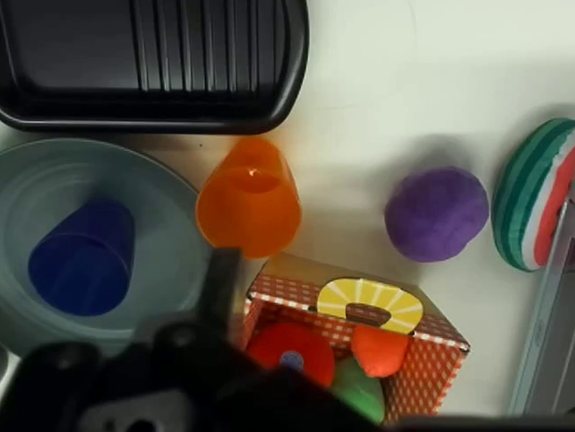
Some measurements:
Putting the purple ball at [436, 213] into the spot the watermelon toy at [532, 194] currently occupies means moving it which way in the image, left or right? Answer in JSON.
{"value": "right"}
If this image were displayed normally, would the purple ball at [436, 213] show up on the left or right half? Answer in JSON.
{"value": "right"}
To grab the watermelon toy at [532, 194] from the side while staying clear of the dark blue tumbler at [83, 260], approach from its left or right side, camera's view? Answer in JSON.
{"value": "right"}
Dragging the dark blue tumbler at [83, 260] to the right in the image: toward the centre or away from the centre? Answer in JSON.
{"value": "toward the centre"}
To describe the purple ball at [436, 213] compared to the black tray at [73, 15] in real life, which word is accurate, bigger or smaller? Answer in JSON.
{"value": "smaller"}
